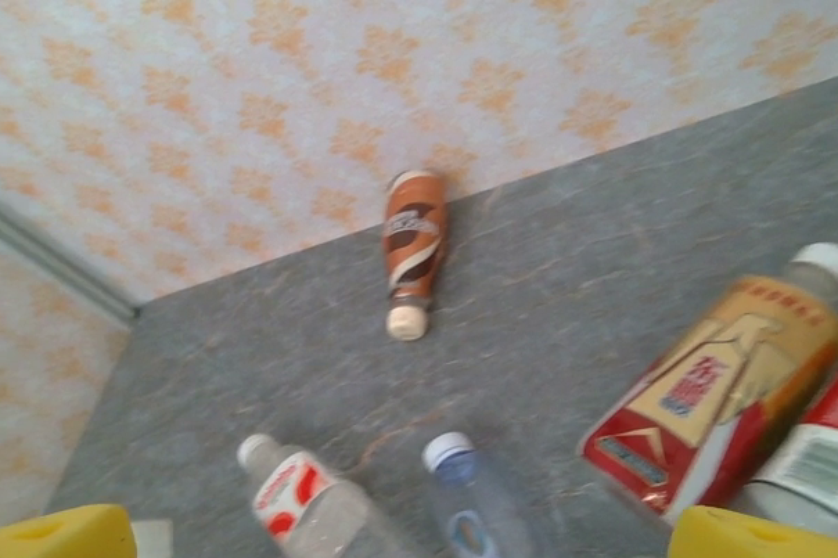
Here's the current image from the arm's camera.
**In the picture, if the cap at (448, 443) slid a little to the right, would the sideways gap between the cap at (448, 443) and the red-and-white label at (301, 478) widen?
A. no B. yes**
B

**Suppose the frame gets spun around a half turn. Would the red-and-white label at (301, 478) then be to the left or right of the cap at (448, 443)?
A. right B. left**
A

